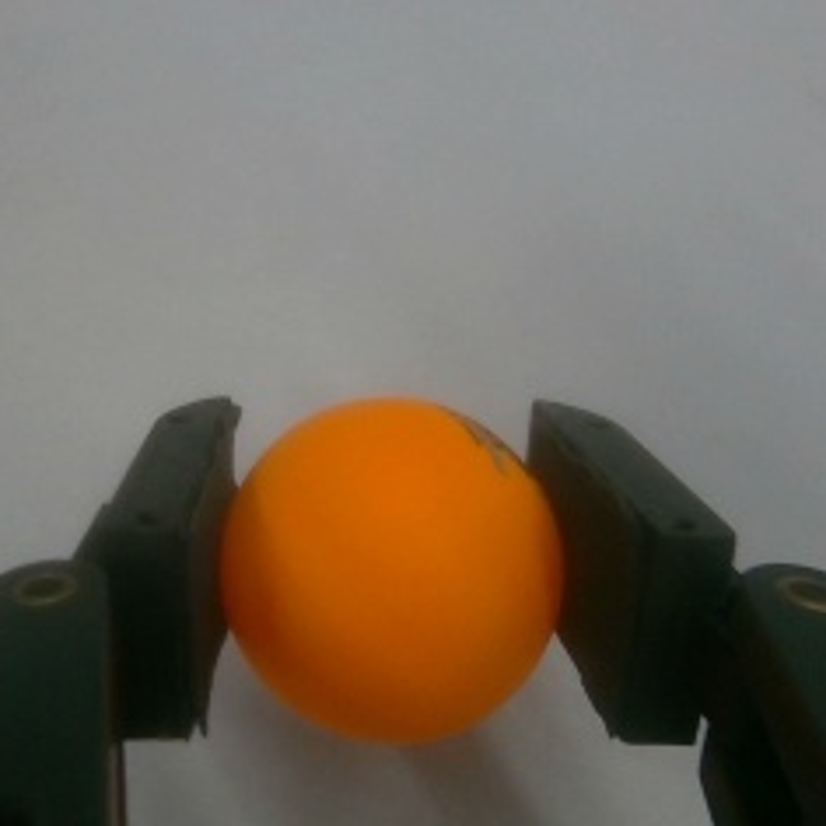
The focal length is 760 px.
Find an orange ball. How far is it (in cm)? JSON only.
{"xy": [390, 561], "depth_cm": 7.4}
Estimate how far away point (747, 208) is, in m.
0.162
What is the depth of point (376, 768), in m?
0.118
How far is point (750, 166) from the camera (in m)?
0.167
